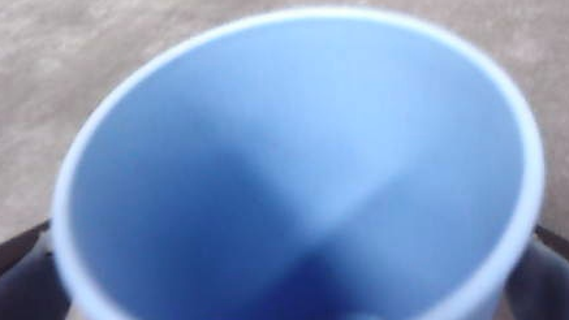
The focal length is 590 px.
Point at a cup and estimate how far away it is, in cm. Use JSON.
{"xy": [297, 191], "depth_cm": 15.1}
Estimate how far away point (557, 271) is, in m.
0.09
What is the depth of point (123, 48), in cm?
33.8
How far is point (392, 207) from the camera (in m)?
0.14
